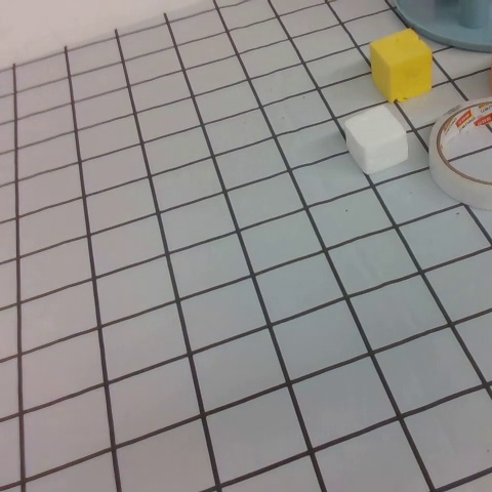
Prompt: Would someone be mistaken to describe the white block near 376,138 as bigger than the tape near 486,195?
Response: yes

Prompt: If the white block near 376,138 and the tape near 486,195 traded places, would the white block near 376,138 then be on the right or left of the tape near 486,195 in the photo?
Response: right

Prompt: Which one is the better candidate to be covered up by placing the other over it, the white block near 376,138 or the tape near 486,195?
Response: the white block

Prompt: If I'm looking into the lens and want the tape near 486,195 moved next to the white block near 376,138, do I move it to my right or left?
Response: right

